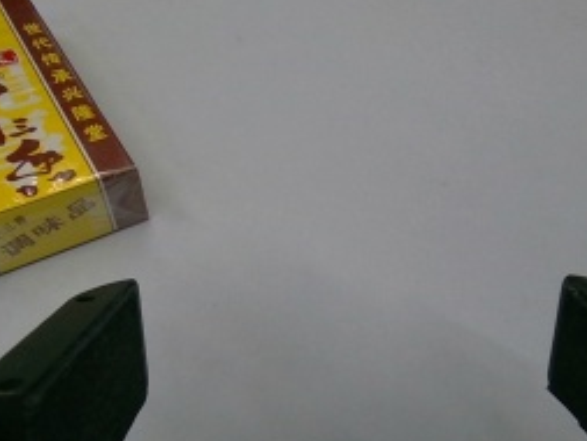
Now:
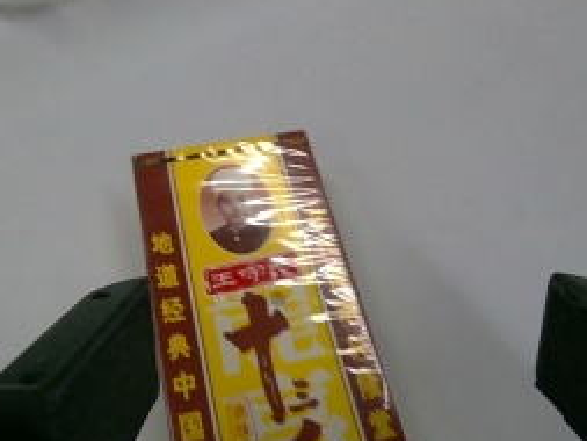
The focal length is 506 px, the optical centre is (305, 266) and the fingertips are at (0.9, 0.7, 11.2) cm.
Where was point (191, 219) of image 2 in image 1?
out of view
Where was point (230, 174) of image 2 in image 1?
out of view
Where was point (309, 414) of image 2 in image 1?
[28, 136]
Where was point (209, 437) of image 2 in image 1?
out of view
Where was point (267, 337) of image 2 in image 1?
out of view
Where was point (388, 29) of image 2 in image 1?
out of view
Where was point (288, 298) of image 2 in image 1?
[7, 75]
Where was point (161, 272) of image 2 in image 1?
out of view
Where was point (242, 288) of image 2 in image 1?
out of view
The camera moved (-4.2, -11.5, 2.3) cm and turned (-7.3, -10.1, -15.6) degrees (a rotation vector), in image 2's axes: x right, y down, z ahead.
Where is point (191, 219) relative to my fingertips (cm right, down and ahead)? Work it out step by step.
Same point in image 1: out of view, so can't triangulate
Estimated depth ≈ 15.6 cm
Right of the camera = (x - centre x) · depth / focal length = (191 - 305) · 15.6 / 506 = -3.5 cm
Down from the camera = (y - centre y) · depth / focal length = (219 - 266) · 15.6 / 506 = -1.4 cm
Offset = (right, down, depth) - fingertips = (-3.5, -1.4, 15.6) - (0.9, 0.7, 11.2) = (-4.4, -2.1, 4.4) cm
Between the fingers? no
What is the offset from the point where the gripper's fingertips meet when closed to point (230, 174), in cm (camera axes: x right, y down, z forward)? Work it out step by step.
Same point in image 1: out of view, so can't triangulate
Estimated depth ≈ 16.5 cm
Right of the camera = (x - centre x) · depth / focal length = (230 - 305) · 16.5 / 506 = -2.4 cm
Down from the camera = (y - centre y) · depth / focal length = (174 - 266) · 16.5 / 506 = -3.0 cm
Offset = (right, down, depth) - fingertips = (-2.4, -3.0, 16.5) - (0.9, 0.7, 11.2) = (-3.3, -3.7, 5.3) cm
Between the fingers? no
